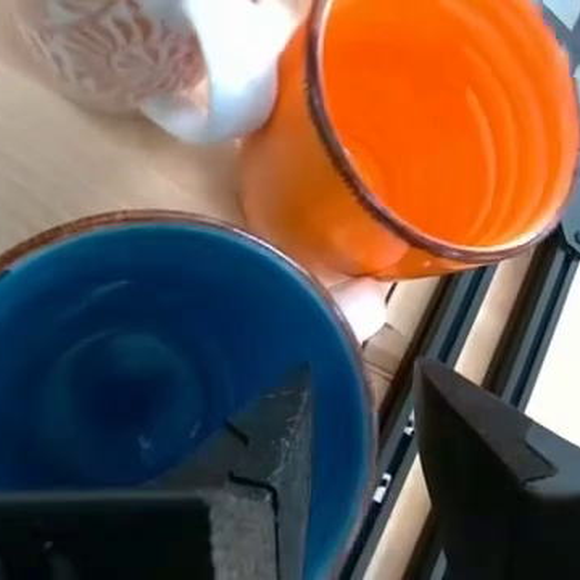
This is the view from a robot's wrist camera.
**Question:** If the photo is rotated 180 degrees, on which side of the patterned mug @ (126,50) does the orange mug @ (410,160) appear, right or left?
**Answer:** left

**Question:** Which way should I push the orange mug @ (410,160) to get it farther from the patterned mug @ (126,50): right or left, from the camera's view?
**Answer:** right

**Question:** Cropping in from just one edge, from which edge, bottom or top, would the patterned mug @ (126,50) survive longer than the orange mug @ (410,160)?
**Answer:** bottom

